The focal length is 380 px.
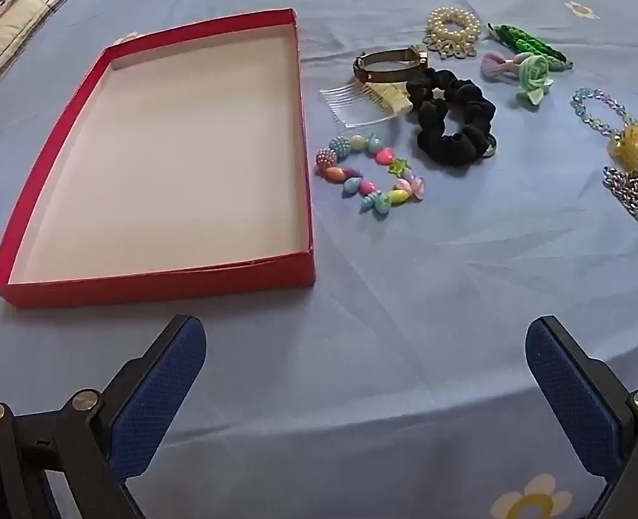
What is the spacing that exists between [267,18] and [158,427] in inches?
14.47

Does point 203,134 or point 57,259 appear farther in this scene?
point 203,134

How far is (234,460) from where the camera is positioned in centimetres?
15.4

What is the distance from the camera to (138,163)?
0.848 ft

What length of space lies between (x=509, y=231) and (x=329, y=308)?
0.359 ft

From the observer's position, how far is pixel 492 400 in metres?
0.15

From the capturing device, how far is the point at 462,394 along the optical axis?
156 mm

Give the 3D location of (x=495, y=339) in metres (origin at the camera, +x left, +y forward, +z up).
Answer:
(-0.082, 0.166, -0.040)

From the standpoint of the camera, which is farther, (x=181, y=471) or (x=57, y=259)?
(x=57, y=259)

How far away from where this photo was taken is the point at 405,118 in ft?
0.83

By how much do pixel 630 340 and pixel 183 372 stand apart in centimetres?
20.4

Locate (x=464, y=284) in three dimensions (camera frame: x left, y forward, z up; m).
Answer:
(-0.072, 0.184, -0.014)

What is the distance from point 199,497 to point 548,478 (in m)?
0.16

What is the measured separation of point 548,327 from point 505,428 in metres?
0.08

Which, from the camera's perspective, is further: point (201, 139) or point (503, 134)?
point (201, 139)

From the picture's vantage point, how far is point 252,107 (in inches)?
10.91

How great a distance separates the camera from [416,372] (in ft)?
0.54

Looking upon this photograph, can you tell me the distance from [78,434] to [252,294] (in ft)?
0.45

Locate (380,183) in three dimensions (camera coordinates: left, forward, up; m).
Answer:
(-0.036, 0.225, 0.045)

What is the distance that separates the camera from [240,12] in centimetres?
37.0

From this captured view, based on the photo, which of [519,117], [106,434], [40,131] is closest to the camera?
[106,434]

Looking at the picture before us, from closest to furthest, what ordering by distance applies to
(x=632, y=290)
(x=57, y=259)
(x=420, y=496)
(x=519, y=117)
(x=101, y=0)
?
(x=420, y=496), (x=632, y=290), (x=57, y=259), (x=519, y=117), (x=101, y=0)

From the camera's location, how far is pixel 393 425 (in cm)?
15.4
